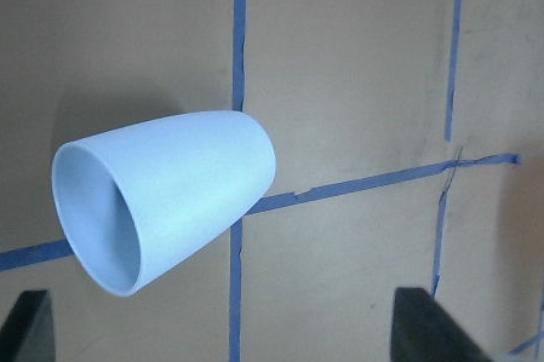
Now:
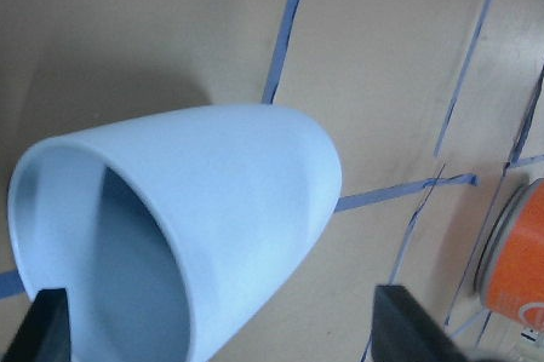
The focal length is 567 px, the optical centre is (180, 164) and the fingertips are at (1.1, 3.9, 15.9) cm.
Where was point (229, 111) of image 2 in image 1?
[185, 118]
